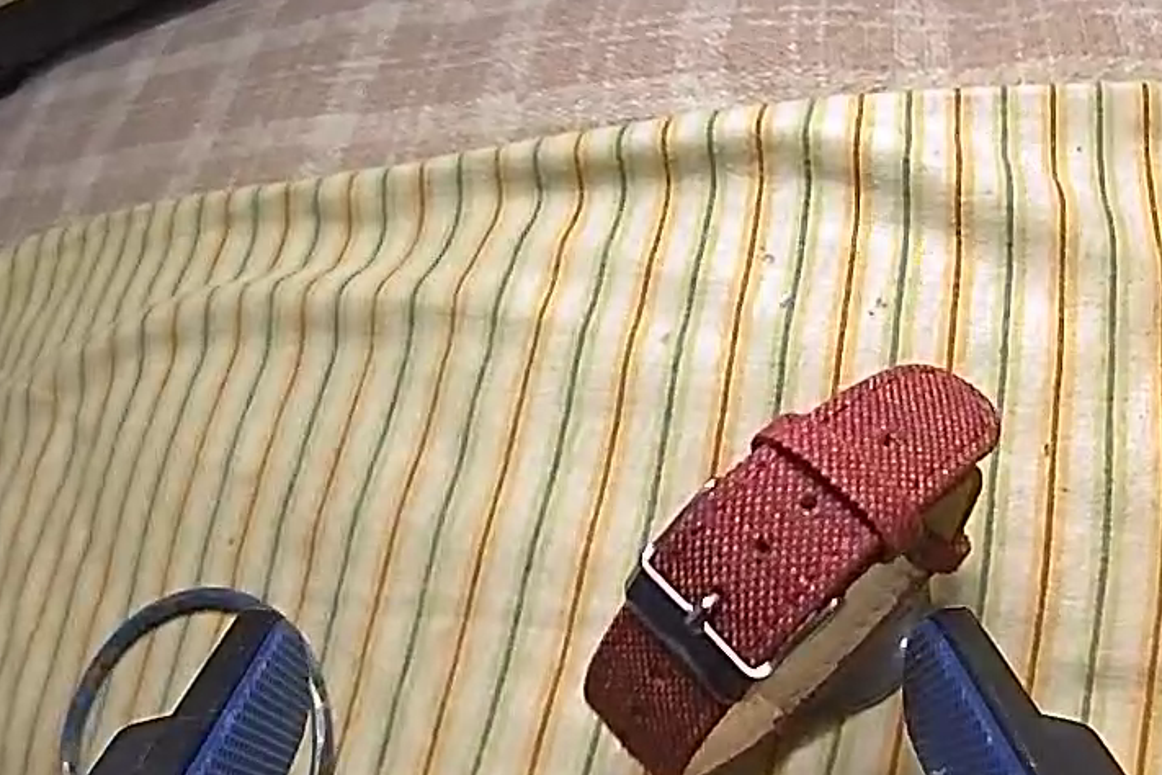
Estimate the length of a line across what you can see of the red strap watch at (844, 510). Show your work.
Physical size ≈ 6.2 cm
Edge pixels: (607, 724), (977, 391)
Apparent size = √((977 - 607)² + (724 - 391)²) = 498 px
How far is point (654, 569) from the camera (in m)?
0.110
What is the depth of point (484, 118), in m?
0.227
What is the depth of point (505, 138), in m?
0.222
